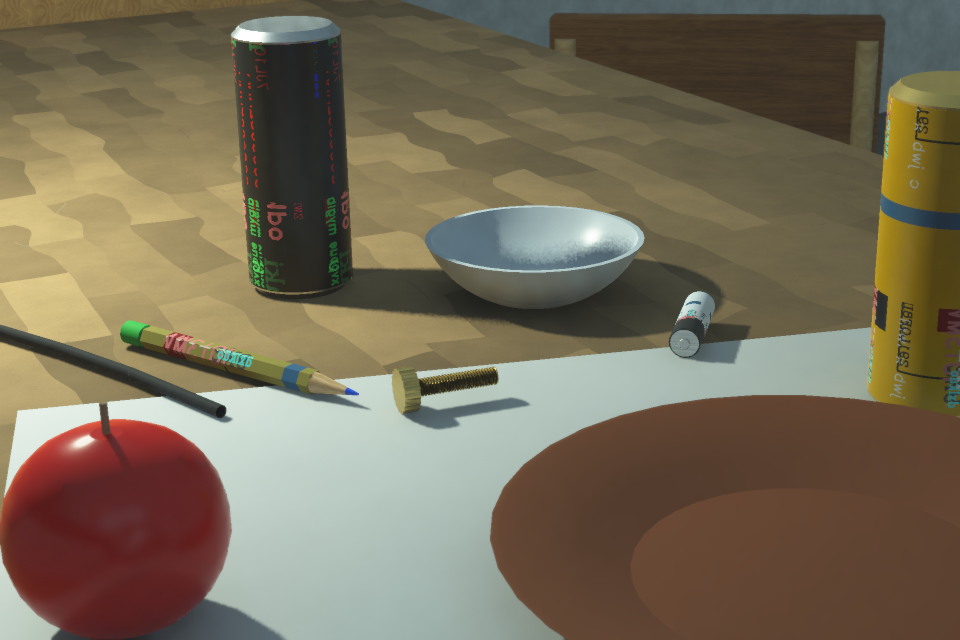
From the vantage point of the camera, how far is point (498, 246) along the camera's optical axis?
82.7cm

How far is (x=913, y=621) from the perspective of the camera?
1.610 ft

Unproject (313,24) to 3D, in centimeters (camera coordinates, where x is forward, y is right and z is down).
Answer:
(76.4, -8.1, -14.3)

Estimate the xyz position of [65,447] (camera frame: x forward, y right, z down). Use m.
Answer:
(0.481, -0.126, 0.039)

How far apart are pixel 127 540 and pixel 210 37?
1.07m

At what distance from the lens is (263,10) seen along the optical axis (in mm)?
1605

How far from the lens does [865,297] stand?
2.558 ft

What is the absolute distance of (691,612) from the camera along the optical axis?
1.634 ft

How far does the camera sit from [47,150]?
3.560 ft

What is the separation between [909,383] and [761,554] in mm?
137

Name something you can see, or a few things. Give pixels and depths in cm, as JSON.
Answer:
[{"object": "battery", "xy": [692, 325], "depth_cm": 70.6}, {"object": "pencil", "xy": [231, 359], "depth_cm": 69.5}]

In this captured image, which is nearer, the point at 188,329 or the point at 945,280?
the point at 945,280

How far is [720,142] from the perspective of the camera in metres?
1.07

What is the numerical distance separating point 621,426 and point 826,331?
7.28 inches

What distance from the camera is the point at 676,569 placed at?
20.61 inches

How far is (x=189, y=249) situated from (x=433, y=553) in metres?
0.38

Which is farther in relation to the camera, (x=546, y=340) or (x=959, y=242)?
(x=546, y=340)

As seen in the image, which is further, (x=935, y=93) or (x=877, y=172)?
(x=877, y=172)
